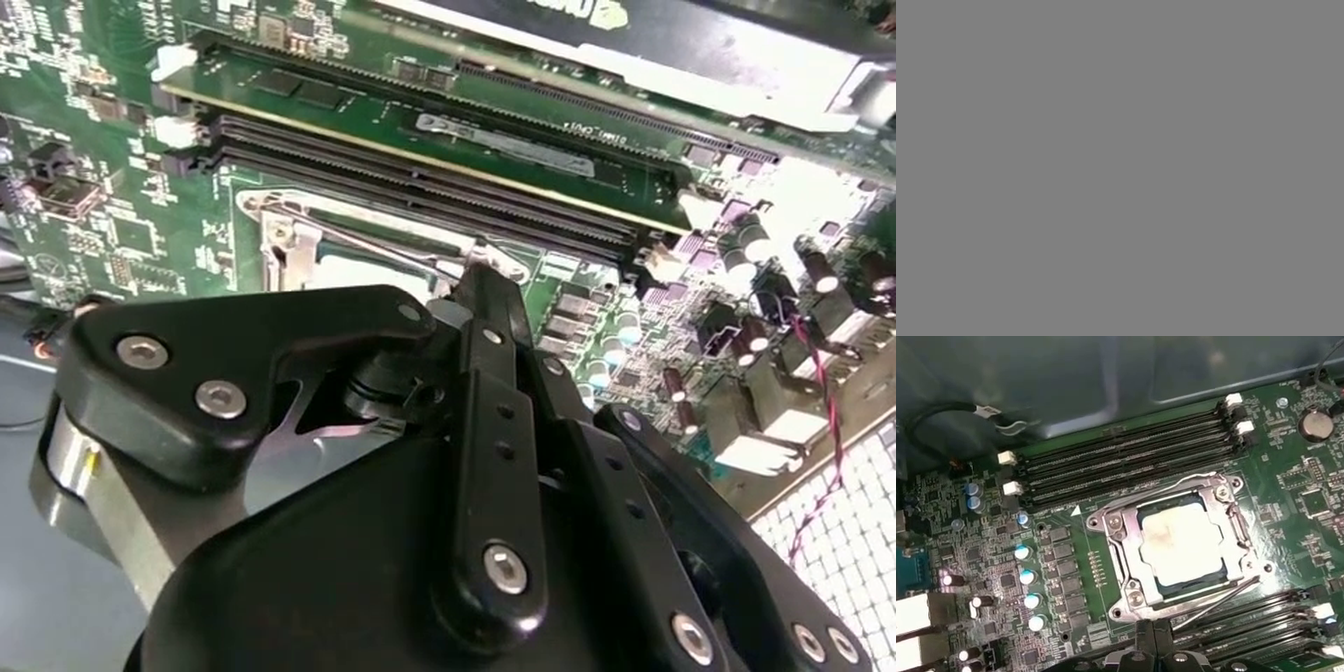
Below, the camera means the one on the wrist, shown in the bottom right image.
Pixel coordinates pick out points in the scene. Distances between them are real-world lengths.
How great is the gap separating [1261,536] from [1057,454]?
0.462 ft

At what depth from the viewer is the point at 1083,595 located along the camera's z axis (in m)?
0.202

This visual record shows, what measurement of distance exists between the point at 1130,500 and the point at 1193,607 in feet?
0.246

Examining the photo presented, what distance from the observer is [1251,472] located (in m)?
0.220

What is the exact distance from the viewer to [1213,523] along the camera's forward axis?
0.205 m

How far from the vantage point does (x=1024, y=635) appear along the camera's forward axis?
0.199 metres

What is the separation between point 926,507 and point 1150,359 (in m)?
0.167

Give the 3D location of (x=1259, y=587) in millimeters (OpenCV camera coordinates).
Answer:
(84, 50, 200)

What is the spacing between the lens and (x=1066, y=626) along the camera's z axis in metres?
0.199

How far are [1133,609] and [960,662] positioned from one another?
0.102 metres

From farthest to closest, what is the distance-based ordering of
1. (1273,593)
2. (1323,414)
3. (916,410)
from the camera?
(1323,414) → (1273,593) → (916,410)

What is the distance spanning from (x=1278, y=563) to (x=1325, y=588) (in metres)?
0.032

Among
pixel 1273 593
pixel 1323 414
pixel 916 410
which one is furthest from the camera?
pixel 1323 414

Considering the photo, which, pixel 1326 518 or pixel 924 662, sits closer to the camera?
pixel 924 662

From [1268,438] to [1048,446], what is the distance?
150 millimetres

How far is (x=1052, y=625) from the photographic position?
0.655 feet

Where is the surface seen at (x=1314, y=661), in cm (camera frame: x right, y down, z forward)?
(10.1, 8.2, 17.0)

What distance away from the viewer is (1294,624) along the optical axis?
0.191 meters

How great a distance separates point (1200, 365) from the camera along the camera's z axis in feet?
0.652

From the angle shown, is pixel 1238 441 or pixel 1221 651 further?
pixel 1238 441

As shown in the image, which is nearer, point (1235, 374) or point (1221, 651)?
point (1221, 651)

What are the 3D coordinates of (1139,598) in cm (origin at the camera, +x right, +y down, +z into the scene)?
(1.2, 5.5, 19.8)

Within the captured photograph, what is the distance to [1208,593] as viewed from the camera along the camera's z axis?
198mm
